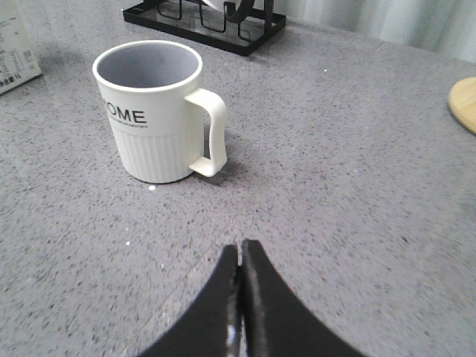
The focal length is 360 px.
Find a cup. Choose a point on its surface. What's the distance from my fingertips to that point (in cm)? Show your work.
Where the fingertips would meet: pixel (243, 269), depth: about 11.7 cm
Cup: pixel (149, 79), depth: about 31.1 cm
Forward = object depth - fingertip depth = 31.1 - 11.7 = 19.4 cm
Right of the fingertips: about -7.8 cm
Down from the fingertips: about -10.9 cm
Distance = sqrt(forward^2 + right^2 + down^2) = sqrt(19.4^2 + (-7.8)^2 + (-10.9)^2) = 23.6 cm
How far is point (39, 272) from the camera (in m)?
0.249
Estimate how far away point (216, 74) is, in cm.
46.6
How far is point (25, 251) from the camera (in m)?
0.262
